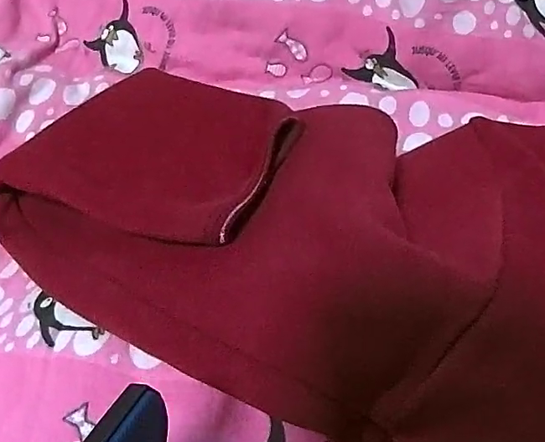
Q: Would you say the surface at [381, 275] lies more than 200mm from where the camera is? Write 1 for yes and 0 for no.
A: 0
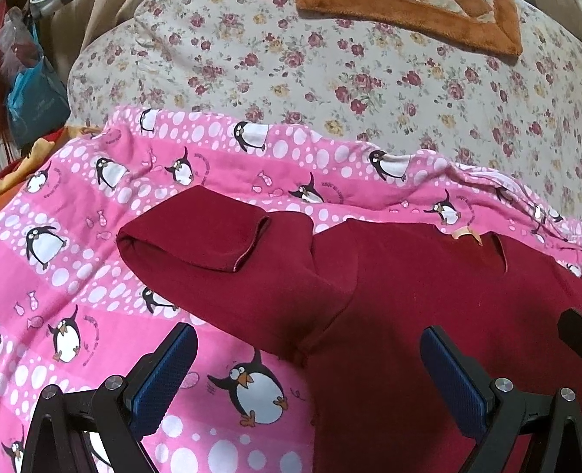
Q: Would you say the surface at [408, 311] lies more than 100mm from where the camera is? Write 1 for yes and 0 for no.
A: 1
